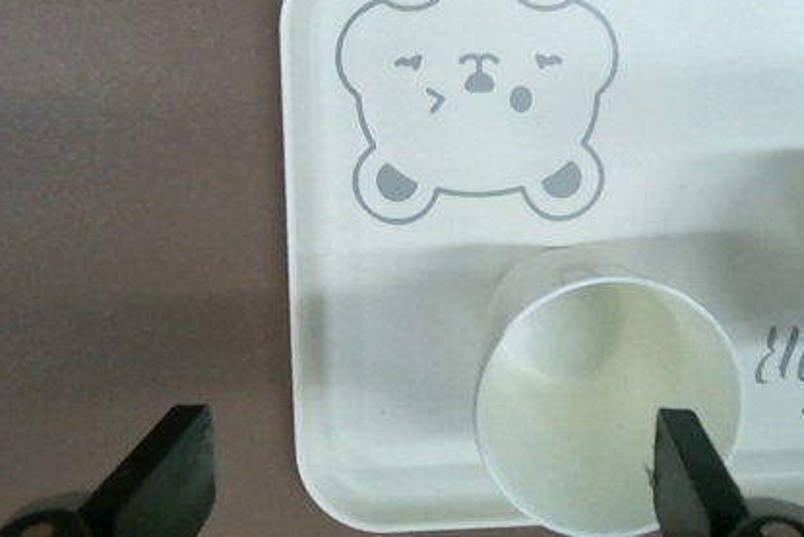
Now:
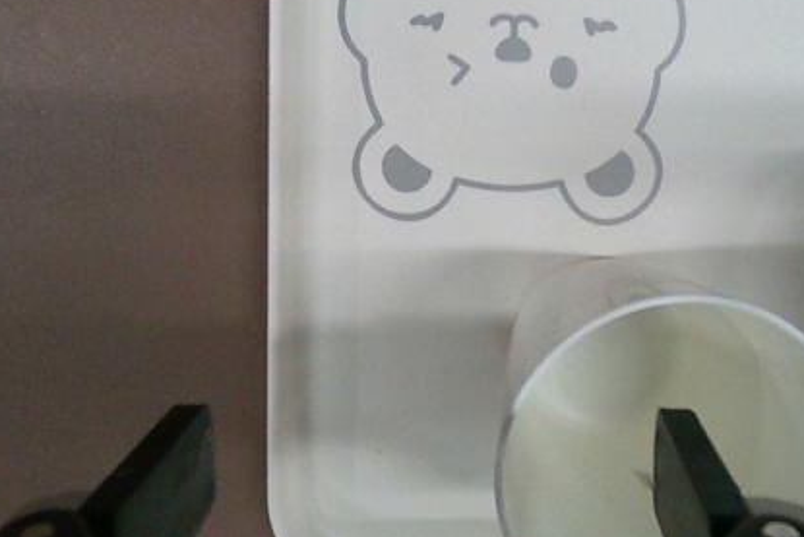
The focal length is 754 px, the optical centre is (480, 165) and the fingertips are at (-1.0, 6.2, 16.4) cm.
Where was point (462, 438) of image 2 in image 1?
[450, 398]
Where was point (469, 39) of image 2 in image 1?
[443, 75]
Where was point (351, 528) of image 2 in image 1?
[364, 474]
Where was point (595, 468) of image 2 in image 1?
[555, 414]
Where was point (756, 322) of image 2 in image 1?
[670, 297]
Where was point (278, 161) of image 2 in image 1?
[292, 180]
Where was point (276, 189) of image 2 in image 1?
[292, 202]
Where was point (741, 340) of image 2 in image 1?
[663, 311]
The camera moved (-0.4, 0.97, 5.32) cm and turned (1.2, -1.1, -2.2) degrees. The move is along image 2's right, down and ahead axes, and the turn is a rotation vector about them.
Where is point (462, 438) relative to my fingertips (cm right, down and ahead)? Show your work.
Match in image 1: (450, 398)
Lens distortion: small
Without the rotation = (450, 398) rotated by (-1.2, 1.1, 2.2) degrees = (455, 414)
Disparity in y = 414 - 438 = -24 px
Pixels from centre = 414 - 165 = 249 px
Depth = (focal length × move down - pixels from centre × move ahead) / disparity = (754 × 0.97 - 249 × 5.32) / (-24) = (731.38 - 1324.68) / (-24) = -593.3 / (-24) = 24.7 cm
Right of the camera = (x - centre x) × depth / focal length = (462 - 480) × 24.7 / 754 = -0.6 cm
Down from the camera = (y - centre y) × depth / focal length = (438 - 165) × 24.7 / 754 = 8.9 cm
Offset = (right, down, depth) - fingertips = (-0.6, 8.9, 24.7) - (-1.0, 6.2, 16.4) = (0.4, 2.7, 8.3) cm
Is that point where the fingertips would close? no
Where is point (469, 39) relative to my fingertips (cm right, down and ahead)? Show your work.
Match in image 1: (443, 75)
Lens distortion: small
Without the rotation = (443, 75) rotated by (-1.2, 1.1, 2.2) degrees = (461, 90)
Disparity in y = 90 - 39 = 51 px
Pixels from centre = 90 - 165 = -75 px
Depth = (focal length × move down - pixels from centre × move ahead) / disparity = (754 × 0.97 - (-75) × 5.32) / 51 = (731.38 - (-399)) / 51 = 1130.38 / 51 = 22.2 cm
Right of the camera = (x - centre x) × depth / focal length = (469 - 480) × 22.2 / 754 = -0.3 cm
Down from the camera = (y - centre y) × depth / focal length = (39 - 165) × 22.2 / 754 = -3.7 cm
Offset = (right, down, depth) - fingertips = (-0.3, -3.7, 22.2) - (-1.0, 6.2, 16.4) = (0.7, -9.9, 5.8) cm
Is that point where the fingertips would close? no
